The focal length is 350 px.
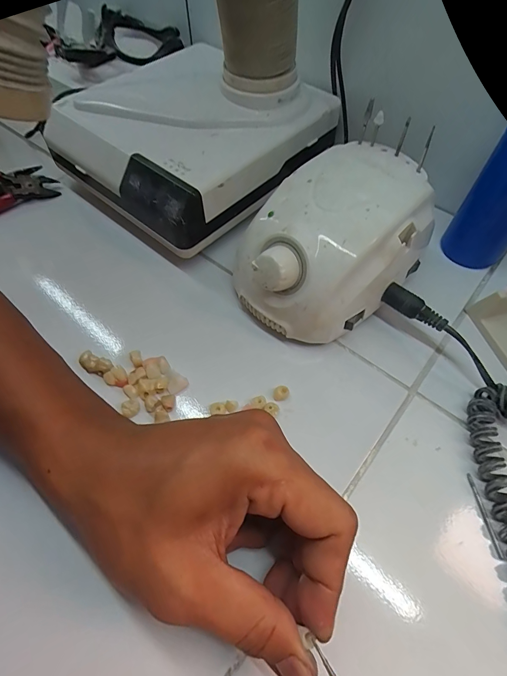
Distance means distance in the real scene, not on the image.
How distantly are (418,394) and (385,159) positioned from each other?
168 mm

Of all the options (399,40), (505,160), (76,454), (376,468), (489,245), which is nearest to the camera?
(76,454)

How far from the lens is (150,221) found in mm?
269

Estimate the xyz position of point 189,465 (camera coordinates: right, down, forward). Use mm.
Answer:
(-26, 53, 143)

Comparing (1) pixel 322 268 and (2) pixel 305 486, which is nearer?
(2) pixel 305 486

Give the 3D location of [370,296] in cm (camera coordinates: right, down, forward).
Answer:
(8.1, -2.9, 24.1)

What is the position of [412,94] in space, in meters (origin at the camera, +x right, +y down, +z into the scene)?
(0.164, -0.252, 0.358)

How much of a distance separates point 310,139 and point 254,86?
0.212 feet

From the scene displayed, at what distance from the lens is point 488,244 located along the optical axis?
28.1 centimetres

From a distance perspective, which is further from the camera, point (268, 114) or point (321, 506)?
point (268, 114)

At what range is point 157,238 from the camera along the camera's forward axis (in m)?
0.28

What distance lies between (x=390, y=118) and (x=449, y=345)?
0.874 ft

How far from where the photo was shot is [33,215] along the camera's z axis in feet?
1.15

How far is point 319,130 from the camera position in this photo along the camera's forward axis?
314 mm

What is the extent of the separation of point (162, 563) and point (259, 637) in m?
0.05

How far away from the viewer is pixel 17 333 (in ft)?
0.67

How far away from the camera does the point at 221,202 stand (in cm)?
27.3

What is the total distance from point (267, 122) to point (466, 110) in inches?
10.00

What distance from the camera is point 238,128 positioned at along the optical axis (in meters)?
0.29

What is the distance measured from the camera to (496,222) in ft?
0.88

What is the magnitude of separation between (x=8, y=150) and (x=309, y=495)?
1.577ft

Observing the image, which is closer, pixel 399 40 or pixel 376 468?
pixel 376 468

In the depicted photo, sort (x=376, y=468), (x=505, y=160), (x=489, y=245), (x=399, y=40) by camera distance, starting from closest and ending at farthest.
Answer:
(x=376, y=468), (x=505, y=160), (x=489, y=245), (x=399, y=40)
